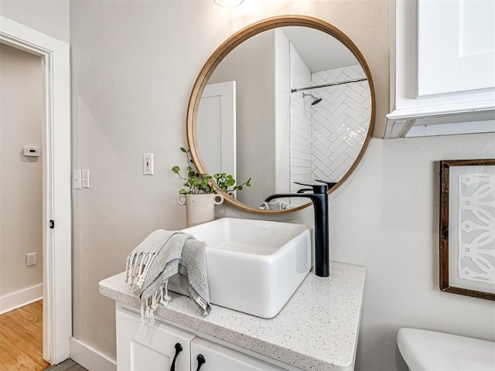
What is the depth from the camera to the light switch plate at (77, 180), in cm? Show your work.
Edges: (77, 169), (77, 189)
Physical size parallel to the image plane ≈ 12.5 cm
Apparent size = 189 − 169 = 20 px
Focal length ≈ 260 px
Distance from the camera = focal length × physical size ÷ apparent size = 260 × 12.5 ÷ 20 = 162.5 cm
